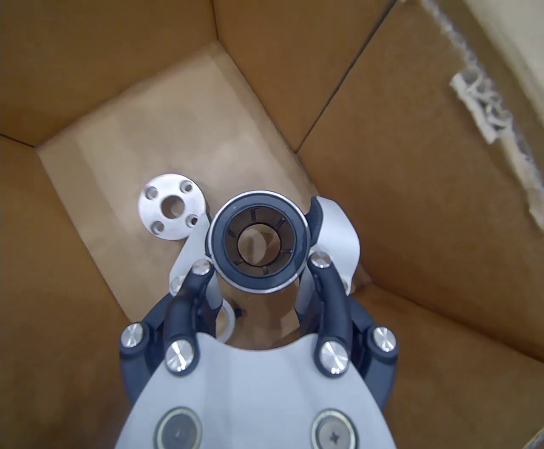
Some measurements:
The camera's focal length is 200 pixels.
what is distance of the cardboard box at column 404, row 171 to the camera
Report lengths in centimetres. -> Close to 8.8 cm.
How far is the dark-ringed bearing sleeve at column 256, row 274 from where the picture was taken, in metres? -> It's about 0.109 m away.
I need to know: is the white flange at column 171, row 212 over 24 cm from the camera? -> no
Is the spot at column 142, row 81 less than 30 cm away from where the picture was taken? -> yes
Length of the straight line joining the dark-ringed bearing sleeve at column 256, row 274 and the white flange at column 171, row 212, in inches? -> Roughly 4.5 in in a straight line.
